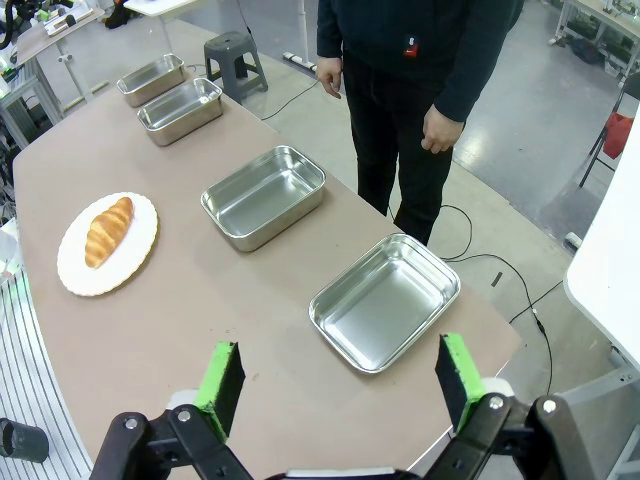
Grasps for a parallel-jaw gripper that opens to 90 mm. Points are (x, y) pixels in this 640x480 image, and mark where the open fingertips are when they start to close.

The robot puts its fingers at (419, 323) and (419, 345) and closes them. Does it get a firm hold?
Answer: No

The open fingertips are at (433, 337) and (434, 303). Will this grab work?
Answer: No

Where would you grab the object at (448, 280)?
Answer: [[348, 258], [377, 286]]

